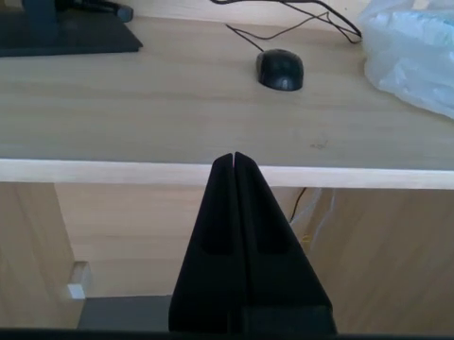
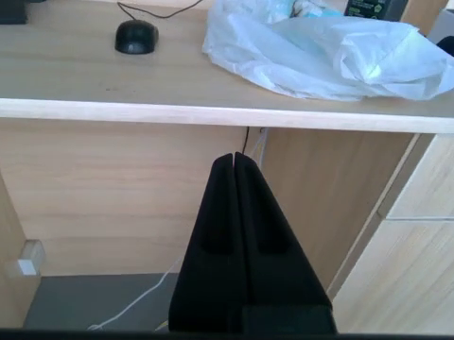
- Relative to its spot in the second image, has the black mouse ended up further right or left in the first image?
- Right.
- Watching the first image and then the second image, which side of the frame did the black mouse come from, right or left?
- Right.
